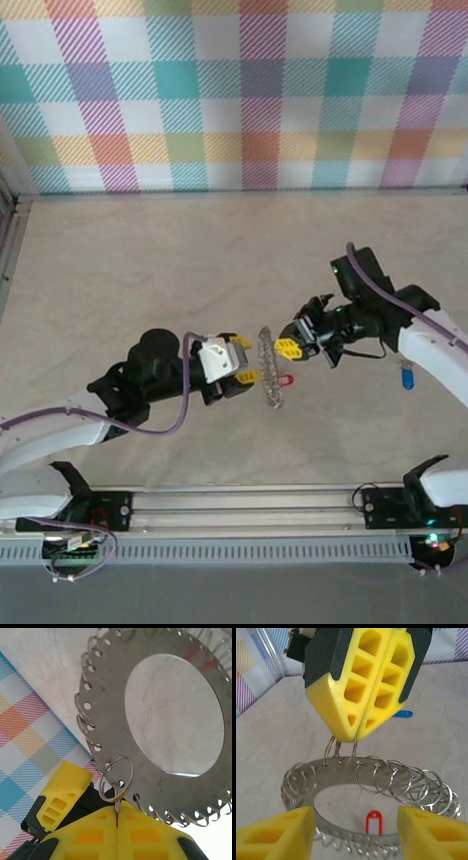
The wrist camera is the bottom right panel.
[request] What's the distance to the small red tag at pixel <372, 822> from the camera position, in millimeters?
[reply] Estimated at 256 millimeters.
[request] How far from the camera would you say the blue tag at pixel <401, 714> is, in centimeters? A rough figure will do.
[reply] Depth: 41 centimeters.
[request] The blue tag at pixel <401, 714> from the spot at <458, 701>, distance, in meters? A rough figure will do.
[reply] I'd say 0.13 meters.
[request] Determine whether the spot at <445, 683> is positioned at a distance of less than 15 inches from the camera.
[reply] No.
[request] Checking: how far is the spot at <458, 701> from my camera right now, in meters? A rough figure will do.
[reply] 0.40 meters, roughly.
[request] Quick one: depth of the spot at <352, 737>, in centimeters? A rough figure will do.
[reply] Somewhere near 10 centimeters.
